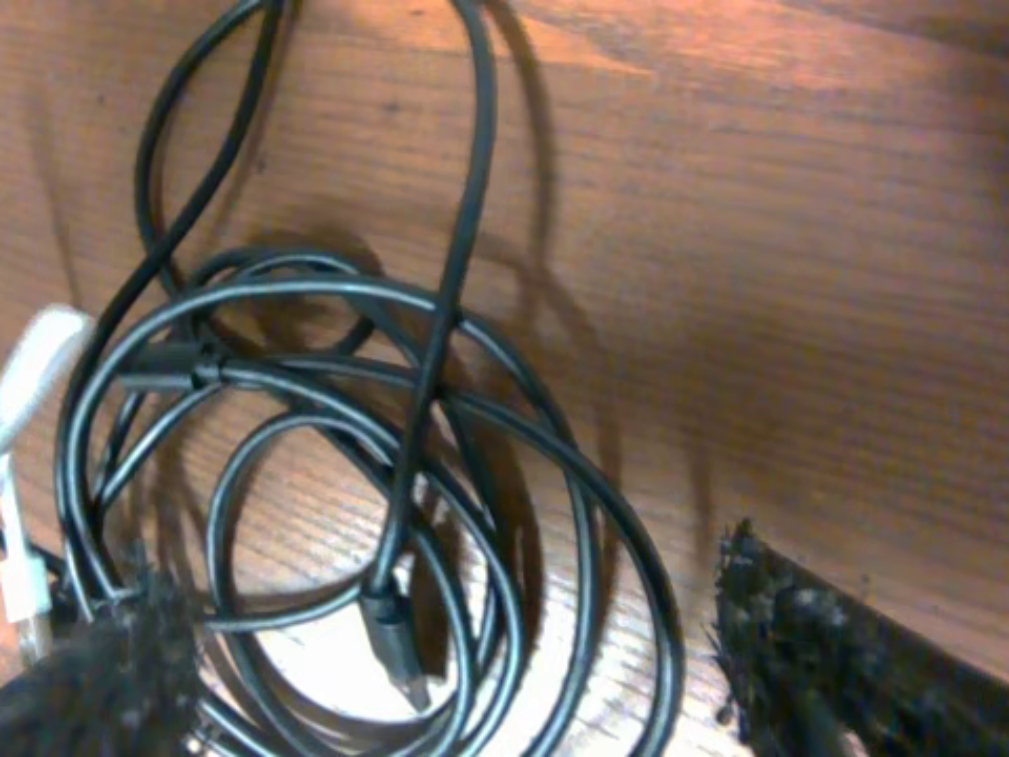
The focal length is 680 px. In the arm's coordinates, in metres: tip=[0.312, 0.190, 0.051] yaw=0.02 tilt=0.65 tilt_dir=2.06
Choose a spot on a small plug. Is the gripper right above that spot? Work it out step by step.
Small plug: pixel (385, 608)
Spot straight below the gripper: (513, 574)
Error right in the image ≈ -0.028 m
Error up in the image ≈ -0.008 m
Image right, in the arm's axes = (cos(yaw), sin(yaw)) = (cos(0.02), sin(0.02)) = (1.000, 0.020)
Image up, in the arm's axes = (-sin(yaw), cos(yaw)) = (-0.020, 1.000)
Move = error right × image right + error up × image up = -0.028 × (1.000, 0.020) + (-0.008) × (-0.020, 1.000) = (-0.028, -0.009) m
New position = tip + move = (0.312, 0.190) + (-0.028, -0.009) = (0.284, 0.181) m
Distance to move = √((-0.028)² + (-0.009)²) = 0.029 m
Lined up (within 0.02 m)? 0.029 ≥ 0.02, so no
